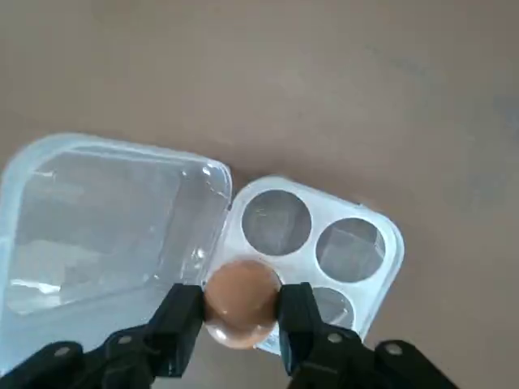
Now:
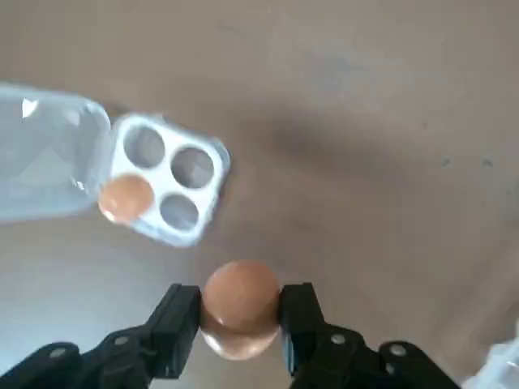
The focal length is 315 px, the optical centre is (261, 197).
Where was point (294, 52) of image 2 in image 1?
[482, 89]
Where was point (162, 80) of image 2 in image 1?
[290, 126]
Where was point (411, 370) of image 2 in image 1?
on the gripper
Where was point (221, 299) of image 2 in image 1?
moved
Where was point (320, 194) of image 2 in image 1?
[503, 273]
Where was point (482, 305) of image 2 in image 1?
out of view
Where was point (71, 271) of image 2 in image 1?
out of view
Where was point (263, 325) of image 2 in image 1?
moved
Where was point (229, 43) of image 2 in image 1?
[393, 77]
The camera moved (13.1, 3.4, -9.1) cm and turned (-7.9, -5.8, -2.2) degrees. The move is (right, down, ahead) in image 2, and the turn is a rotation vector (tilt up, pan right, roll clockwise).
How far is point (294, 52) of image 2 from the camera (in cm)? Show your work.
Same point in image 1: (482, 89)
Lens distortion: small
Without the rotation = (482, 89) rotated by (7.9, 5.8, 2.2) degrees = (555, 36)
Disparity in x = 555 - 294 = 261 px
Pixels from centre = 555 - 261 = 294 px
Depth = (focal length · move right - pixels from centre · move ahead) / disparity = (315 · 13.1 - 294 · (-9.1)) / 261 = (4126.5 - (-2675.4)) / 261 = 6801.9 / 261 = 26.1 cm
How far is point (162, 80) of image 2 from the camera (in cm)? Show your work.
Same point in image 1: (290, 126)
Lens distortion: small
Without the rotation = (290, 126) rotated by (7.9, 5.8, 2.2) degrees = (328, 79)
Disparity in x = 328 - 162 = 166 px
Pixels from centre = 328 - 261 = 67 px
Depth = (focal length · move right - pixels from centre · move ahead) / disparity = (315 · 13.1 - 67 · (-9.1)) / 166 = (4126.5 - (-609.7)) / 166 = 4736.2 / 166 = 28.5 cm
